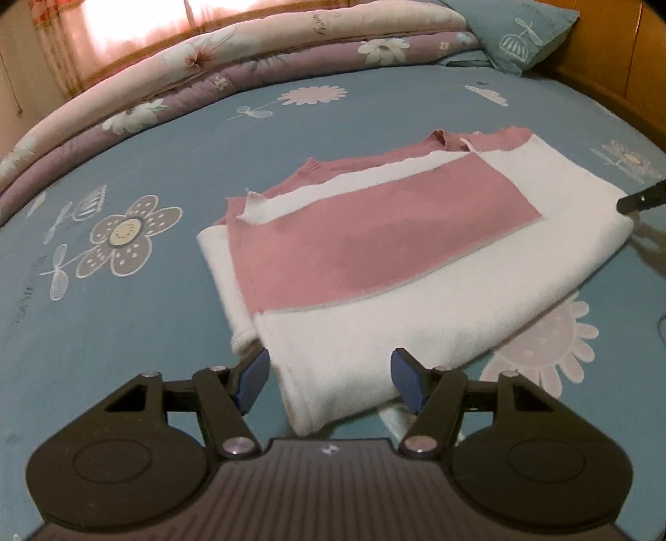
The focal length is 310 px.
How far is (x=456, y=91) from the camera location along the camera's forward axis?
54.4cm

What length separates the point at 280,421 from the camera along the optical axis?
186 mm

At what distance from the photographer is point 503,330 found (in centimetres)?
19.7

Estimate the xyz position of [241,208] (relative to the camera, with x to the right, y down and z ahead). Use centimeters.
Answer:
(-8.9, -7.5, 30.3)

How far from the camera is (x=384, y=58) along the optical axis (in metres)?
0.690

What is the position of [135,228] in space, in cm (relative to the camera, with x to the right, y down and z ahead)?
(-25.8, -7.1, 35.3)

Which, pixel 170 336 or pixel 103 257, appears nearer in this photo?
pixel 170 336

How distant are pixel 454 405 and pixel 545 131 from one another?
57.8 cm

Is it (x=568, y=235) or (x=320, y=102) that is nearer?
(x=568, y=235)

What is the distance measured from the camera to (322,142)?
420mm

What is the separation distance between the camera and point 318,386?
177 millimetres

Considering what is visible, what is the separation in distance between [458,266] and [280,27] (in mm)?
761

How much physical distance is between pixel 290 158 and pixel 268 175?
47 millimetres

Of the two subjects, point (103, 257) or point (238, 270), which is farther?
point (103, 257)

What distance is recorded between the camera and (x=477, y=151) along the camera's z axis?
338mm

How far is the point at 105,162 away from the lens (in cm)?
55.7

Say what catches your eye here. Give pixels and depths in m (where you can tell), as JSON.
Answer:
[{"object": "rolled quilt", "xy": [207, 70], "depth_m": 0.616}, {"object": "pink-and-white sweater", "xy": [374, 258], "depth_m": 0.247}, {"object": "blue floral bedsheet", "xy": [124, 333], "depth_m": 0.248}, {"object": "pillow", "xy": [516, 33]}]

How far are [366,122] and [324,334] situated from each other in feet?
1.286
